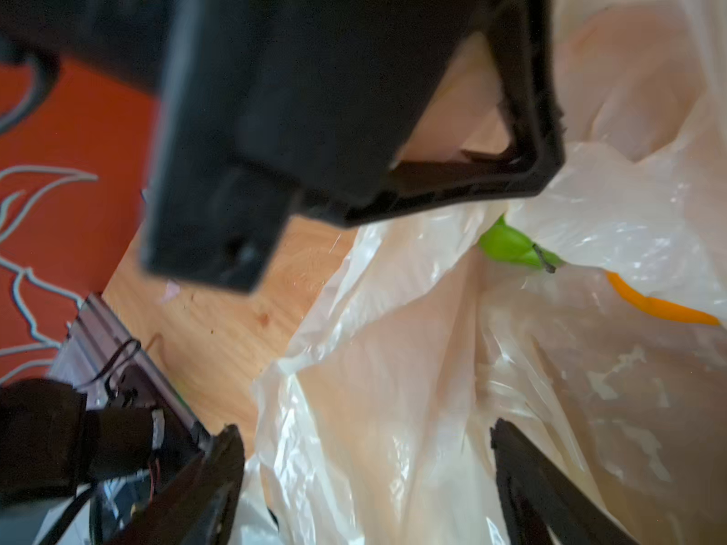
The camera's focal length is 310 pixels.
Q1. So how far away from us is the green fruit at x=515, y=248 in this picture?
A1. Approximately 0.193 m.

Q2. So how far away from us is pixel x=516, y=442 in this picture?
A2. Approximately 0.082 m.

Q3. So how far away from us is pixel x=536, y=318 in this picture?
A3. Approximately 0.207 m.

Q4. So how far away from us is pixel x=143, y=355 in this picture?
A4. Approximately 0.397 m.

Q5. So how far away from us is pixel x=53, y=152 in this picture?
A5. Approximately 0.438 m.

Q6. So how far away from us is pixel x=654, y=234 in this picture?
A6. Approximately 0.106 m.

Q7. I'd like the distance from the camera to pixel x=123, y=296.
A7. Approximately 0.469 m.

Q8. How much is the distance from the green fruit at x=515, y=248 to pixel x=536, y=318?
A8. Approximately 0.051 m.

